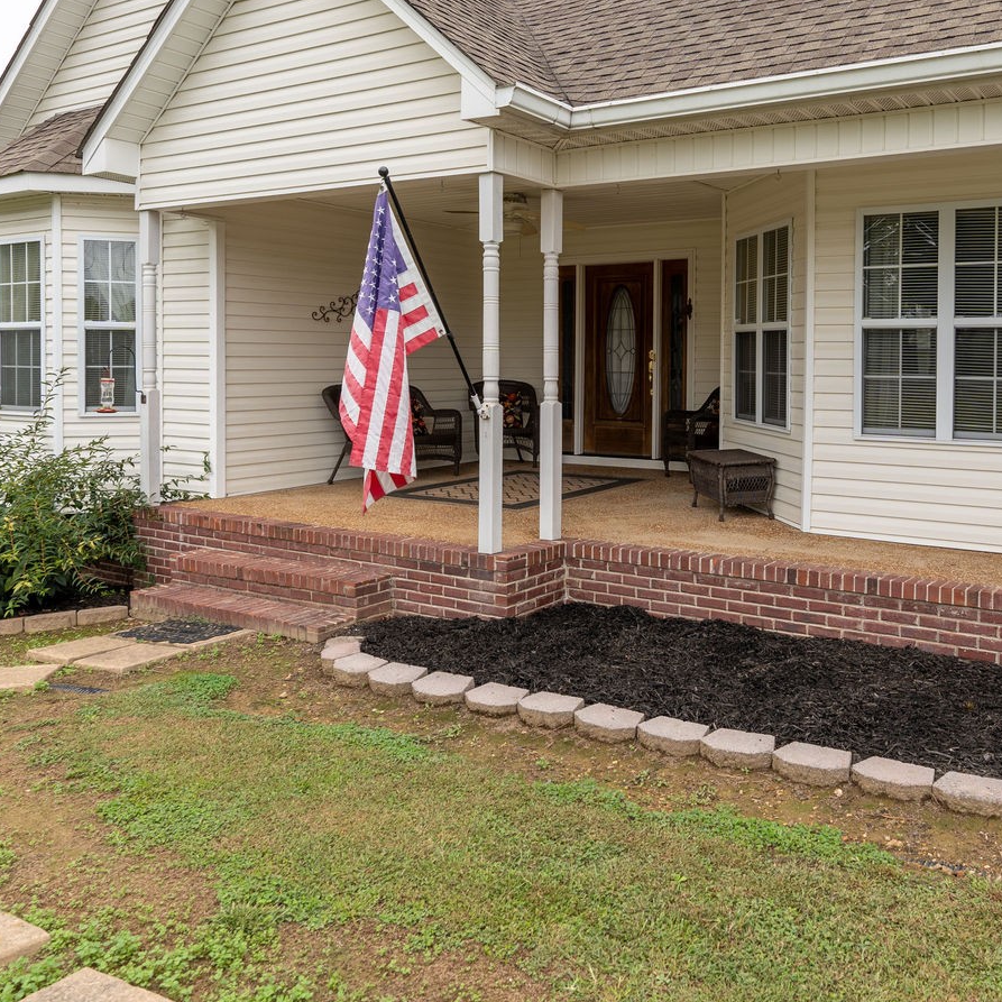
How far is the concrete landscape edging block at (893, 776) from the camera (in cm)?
385.9
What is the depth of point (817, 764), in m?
4.000
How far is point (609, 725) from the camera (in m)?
4.438
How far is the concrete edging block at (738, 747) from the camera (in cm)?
414.1
